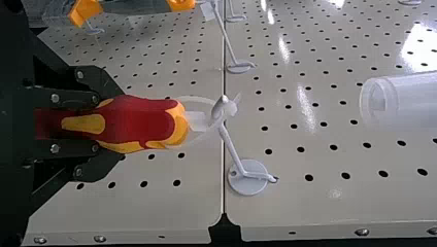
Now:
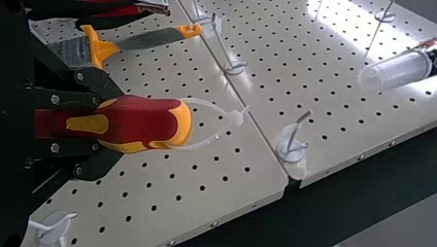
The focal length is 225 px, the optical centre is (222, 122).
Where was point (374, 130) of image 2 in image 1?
[402, 194]
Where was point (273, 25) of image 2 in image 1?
[312, 33]
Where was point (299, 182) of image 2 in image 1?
[239, 229]
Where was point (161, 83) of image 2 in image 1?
[154, 66]
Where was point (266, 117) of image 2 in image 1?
[241, 128]
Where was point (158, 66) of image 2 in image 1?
[163, 50]
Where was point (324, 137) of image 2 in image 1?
[307, 177]
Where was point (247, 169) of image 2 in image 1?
[178, 182]
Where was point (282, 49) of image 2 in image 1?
[309, 59]
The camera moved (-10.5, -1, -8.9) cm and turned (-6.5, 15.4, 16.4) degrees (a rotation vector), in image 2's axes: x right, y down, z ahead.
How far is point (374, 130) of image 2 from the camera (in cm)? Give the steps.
In image 1: (402, 194)
Lens distortion: small
Without the rotation = (402, 194) rotated by (6.5, -15.4, -16.4) degrees = (324, 122)
Parallax in x = 324 − 374 = -50 px
Pixels from centre = 324 − 222 = 102 px
Depth = (focal length × move right − pixels from centre × move ahead) ÷ parallax = (225 × (-10.5) − 102 × (-8.9)) ÷ (-50) = (-2362.5 − (-907.8)) ÷ (-50) = -1454.7 ÷ (-50) = 29.1 cm
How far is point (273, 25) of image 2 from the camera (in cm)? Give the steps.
In image 1: (312, 33)
Lens distortion: small
Without the rotation = (312, 33) rotated by (6.5, -15.4, -16.4) degrees = (219, -6)
Parallax in x = 219 − 273 = -54 px
Pixels from centre = 219 − 222 = -3 px
Depth = (focal length × move right − pixels from centre × move ahead) ÷ parallax = (225 × (-10.5) − (-3) × (-8.9)) ÷ (-54) = (-2362.5 − 26.7) ÷ (-54) = -2389.2 ÷ (-54) = 44.2 cm
